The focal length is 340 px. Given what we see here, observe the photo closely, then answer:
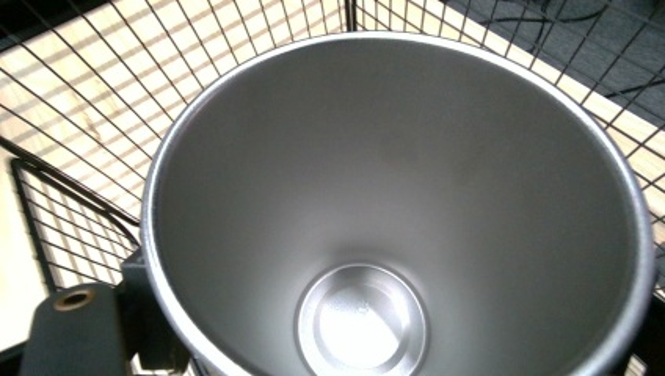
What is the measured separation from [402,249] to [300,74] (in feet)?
0.266

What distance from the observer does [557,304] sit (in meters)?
0.072

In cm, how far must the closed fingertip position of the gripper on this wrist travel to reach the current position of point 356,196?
1.4

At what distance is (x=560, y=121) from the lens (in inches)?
2.97

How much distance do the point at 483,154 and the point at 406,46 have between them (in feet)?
0.117

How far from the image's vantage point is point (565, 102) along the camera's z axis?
2.91 inches

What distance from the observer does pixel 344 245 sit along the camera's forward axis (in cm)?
14.0

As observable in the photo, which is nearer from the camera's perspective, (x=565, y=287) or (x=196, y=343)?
(x=196, y=343)

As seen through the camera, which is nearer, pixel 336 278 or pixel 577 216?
pixel 577 216

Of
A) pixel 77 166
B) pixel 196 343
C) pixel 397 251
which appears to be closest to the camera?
pixel 196 343

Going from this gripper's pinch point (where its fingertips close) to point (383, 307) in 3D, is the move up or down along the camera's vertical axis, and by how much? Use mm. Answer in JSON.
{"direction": "down", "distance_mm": 42}

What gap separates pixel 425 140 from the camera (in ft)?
0.329

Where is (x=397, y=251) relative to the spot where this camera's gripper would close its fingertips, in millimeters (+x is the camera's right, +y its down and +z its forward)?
(18, 19, 26)

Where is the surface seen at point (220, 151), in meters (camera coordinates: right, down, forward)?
(-0.028, -0.009, 0.085)

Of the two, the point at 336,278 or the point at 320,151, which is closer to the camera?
the point at 320,151

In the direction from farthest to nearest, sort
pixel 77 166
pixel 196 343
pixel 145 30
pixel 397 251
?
1. pixel 145 30
2. pixel 77 166
3. pixel 397 251
4. pixel 196 343

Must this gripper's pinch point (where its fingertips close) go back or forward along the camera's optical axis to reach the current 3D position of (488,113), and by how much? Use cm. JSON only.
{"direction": "back", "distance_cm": 2.5}

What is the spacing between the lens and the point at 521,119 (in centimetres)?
8.2

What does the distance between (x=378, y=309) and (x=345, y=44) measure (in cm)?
10.0

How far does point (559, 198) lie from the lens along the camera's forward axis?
0.079 m

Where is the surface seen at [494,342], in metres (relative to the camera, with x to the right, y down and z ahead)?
(0.043, 0.041, 0.090)

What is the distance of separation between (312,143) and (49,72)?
38.7 centimetres

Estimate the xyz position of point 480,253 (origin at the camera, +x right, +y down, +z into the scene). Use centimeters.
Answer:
(4.4, 2.0, 10.1)

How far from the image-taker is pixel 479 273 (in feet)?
0.338

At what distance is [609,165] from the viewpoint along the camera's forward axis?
2.64 inches

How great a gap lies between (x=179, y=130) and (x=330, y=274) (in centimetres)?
8.9

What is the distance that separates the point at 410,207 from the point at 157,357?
8.8cm
